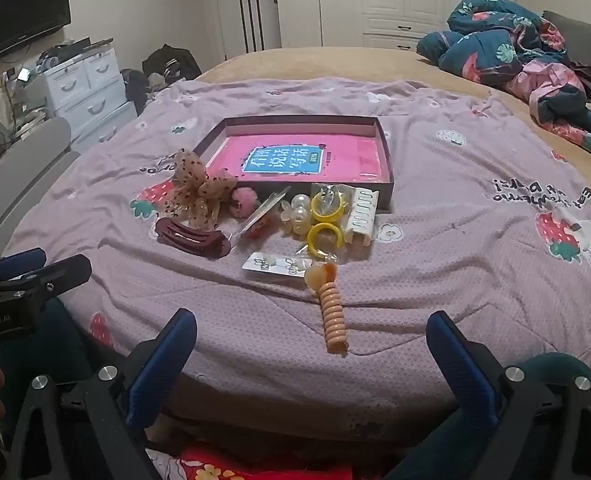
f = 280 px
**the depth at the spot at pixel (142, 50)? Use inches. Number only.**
68.9

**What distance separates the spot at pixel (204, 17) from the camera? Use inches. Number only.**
96.2

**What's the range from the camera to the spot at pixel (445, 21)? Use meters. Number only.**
1.788

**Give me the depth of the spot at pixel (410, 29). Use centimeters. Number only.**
196.0

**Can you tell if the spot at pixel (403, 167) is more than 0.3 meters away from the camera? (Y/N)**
Y

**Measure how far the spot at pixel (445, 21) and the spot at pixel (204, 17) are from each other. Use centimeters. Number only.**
264.7

